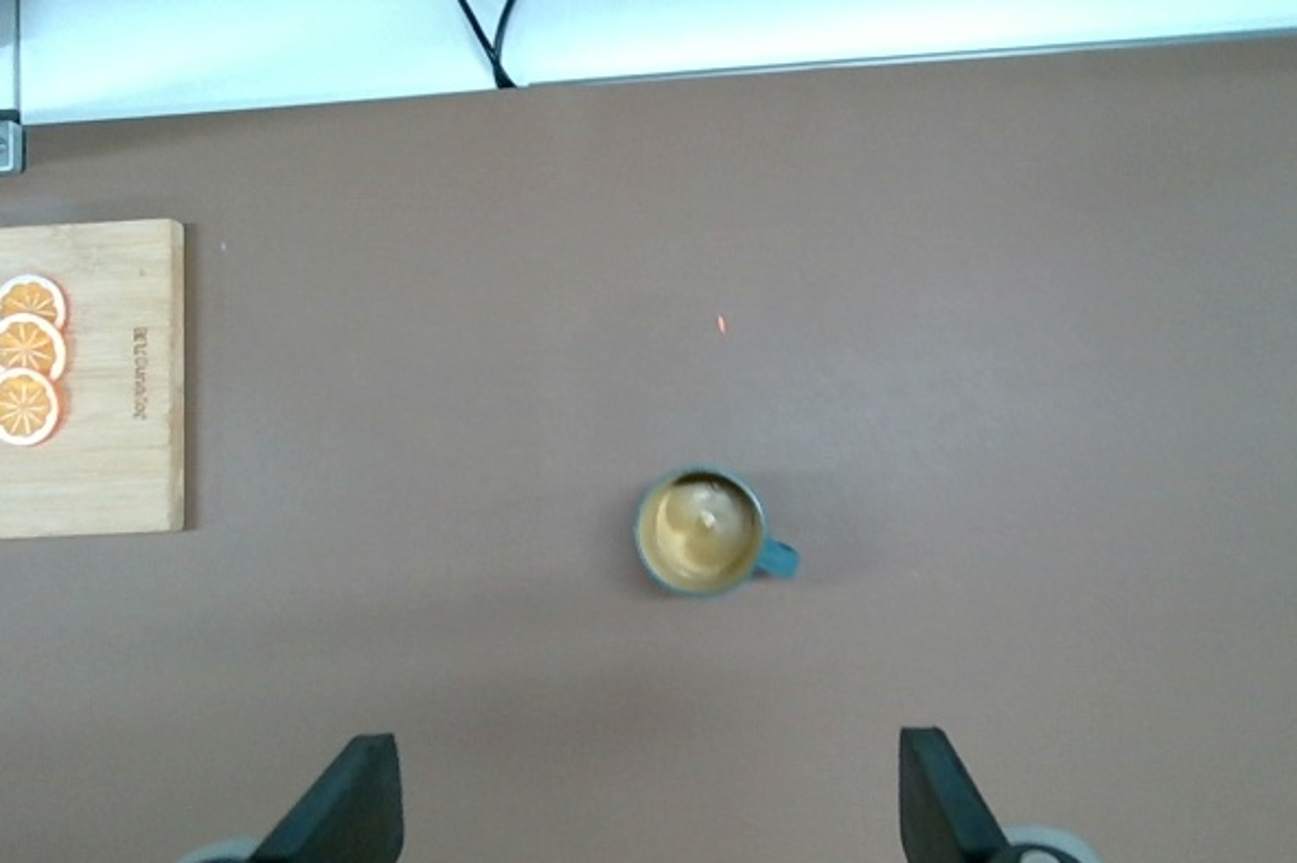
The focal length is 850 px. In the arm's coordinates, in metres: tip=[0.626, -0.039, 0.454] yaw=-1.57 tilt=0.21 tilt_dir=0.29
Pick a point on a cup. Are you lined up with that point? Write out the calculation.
Cup: pixel (704, 542)
Going straight down, the gripper lands at: (724, 573)
Error right in the image ~ -0.014 m
Error up in the image ~ 0.022 m
Image right, in the arm's axes = (cos(yaw), sin(yaw)) = (cos(-1.57), sin(-1.57)) = (0.001, -1.000)
Image up, in the arm's axes = (-sin(yaw), cos(yaw)) = (1.000, 0.001)
Move = error right * image right + error up * image up = -0.014 * (0.001, -1.000) + 0.022 * (1.000, 0.001) = (0.022, 0.014) m
Goal = tip + move = (0.626, -0.039) + (0.022, 0.014) = (0.648, -0.025) m
Length of the move = sqrt(0.022**2 + 0.014**2) = 0.026 m
Lined up (within 0.02 m)? 0.026 >= 0.02, so no
